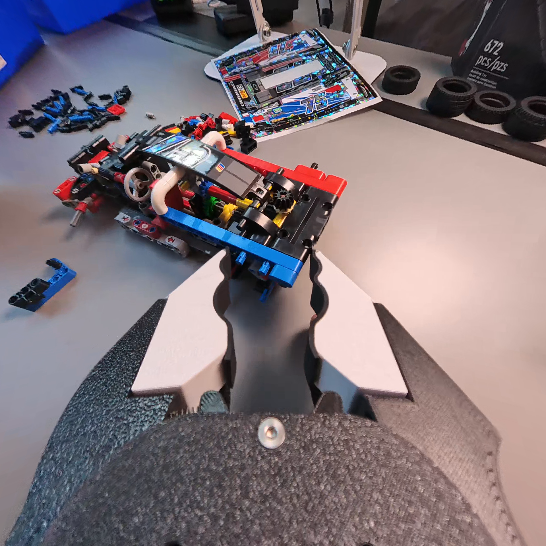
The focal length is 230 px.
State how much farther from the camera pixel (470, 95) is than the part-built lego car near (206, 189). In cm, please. Roughly 8.4 cm.
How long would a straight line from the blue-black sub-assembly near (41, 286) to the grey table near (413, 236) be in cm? Roughly 29.3 cm.
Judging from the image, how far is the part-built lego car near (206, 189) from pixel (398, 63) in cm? Roughly 36.8 cm.
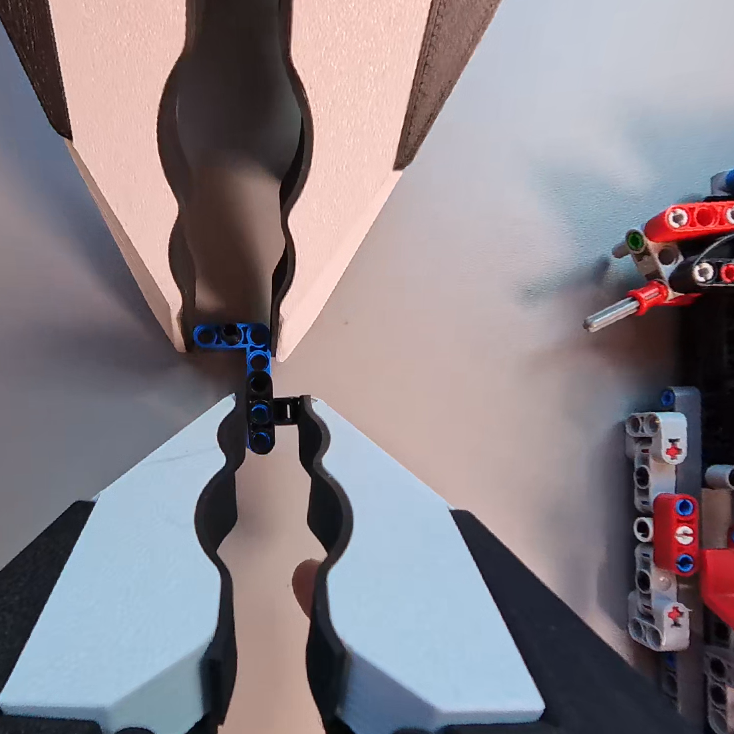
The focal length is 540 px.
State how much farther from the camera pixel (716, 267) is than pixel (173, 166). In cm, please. Roughly 4.4 cm.
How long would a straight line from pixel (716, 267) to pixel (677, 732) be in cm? Roughly 13.8 cm.
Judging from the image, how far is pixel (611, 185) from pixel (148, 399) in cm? Roughly 16.3 cm.
